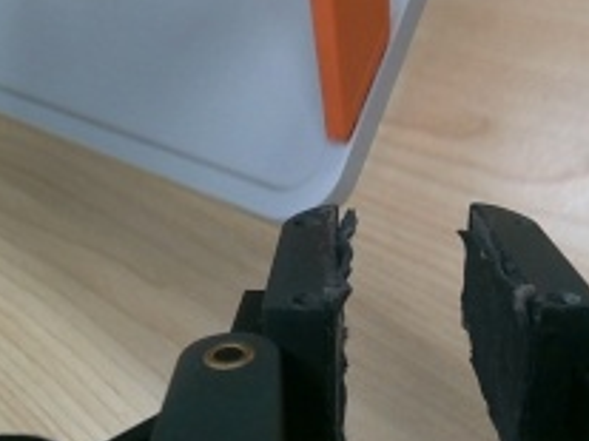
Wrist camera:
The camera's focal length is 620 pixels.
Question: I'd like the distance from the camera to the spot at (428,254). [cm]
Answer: Approx. 18.6 centimetres

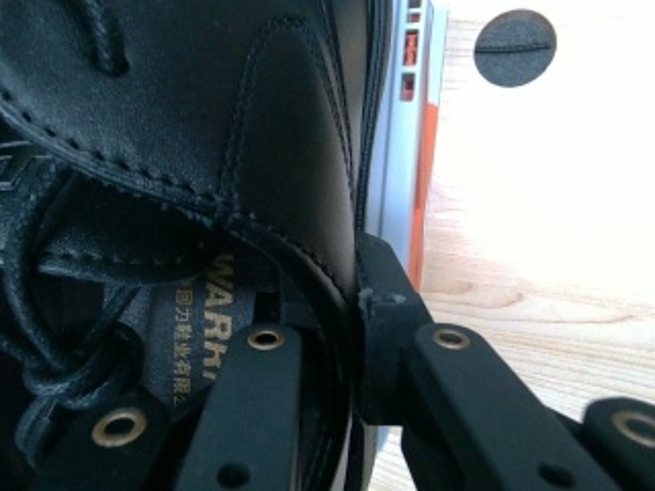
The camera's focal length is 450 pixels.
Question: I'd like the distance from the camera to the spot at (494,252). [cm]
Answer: Approx. 31.7 centimetres

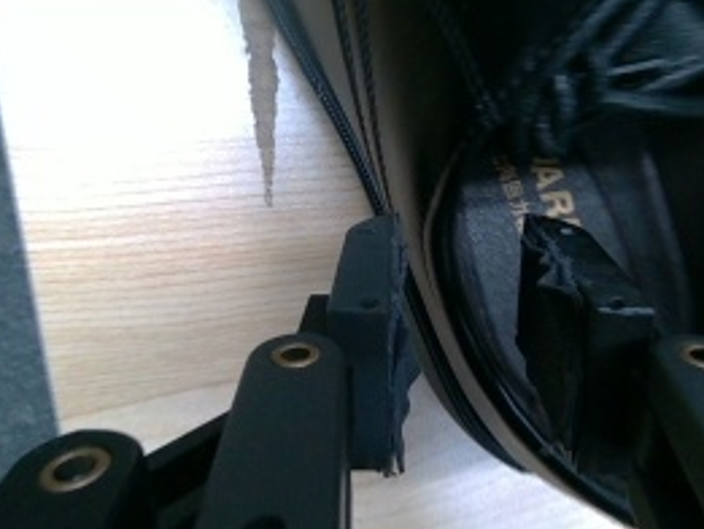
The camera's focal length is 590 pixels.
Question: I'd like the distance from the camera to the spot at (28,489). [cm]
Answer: Approx. 5.9 centimetres

